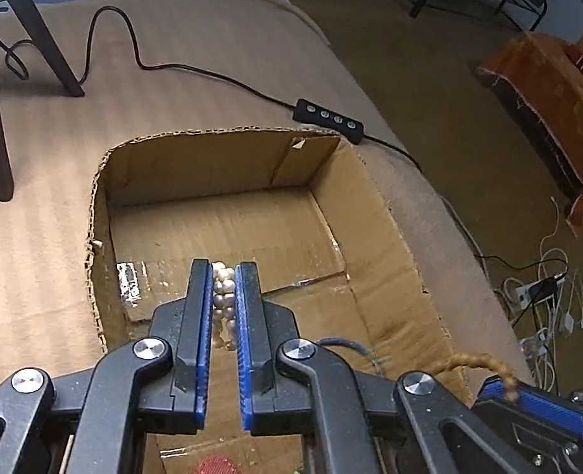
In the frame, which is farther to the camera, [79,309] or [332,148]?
[332,148]

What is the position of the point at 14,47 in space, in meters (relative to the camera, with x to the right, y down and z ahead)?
(-0.254, -0.171, 0.263)

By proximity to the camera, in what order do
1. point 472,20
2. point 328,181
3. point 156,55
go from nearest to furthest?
point 328,181 → point 156,55 → point 472,20

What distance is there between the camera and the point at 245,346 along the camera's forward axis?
0.086 metres

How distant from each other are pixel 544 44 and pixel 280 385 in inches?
67.56

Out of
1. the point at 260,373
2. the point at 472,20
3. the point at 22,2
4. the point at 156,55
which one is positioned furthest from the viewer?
the point at 472,20

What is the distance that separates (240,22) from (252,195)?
0.252 m

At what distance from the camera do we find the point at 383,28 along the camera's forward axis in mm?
1287

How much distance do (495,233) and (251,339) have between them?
1.001 metres

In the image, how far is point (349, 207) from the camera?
0.894 ft

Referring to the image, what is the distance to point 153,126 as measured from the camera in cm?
29.0

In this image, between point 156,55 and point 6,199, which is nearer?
point 6,199

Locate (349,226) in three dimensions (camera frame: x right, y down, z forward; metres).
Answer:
(0.041, -0.007, 0.276)

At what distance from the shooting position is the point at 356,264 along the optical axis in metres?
0.275

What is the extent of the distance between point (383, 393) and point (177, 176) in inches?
7.70

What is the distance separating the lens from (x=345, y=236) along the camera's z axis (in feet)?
0.918

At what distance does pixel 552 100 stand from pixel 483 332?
1.299 metres

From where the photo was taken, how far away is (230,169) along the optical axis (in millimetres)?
252

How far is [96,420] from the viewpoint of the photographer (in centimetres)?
5.8

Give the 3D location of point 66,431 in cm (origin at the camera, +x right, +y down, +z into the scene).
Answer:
(-4.4, 4.3, 6.5)

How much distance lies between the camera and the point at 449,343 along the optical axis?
0.218 metres

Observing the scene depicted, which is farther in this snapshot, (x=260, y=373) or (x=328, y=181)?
(x=328, y=181)
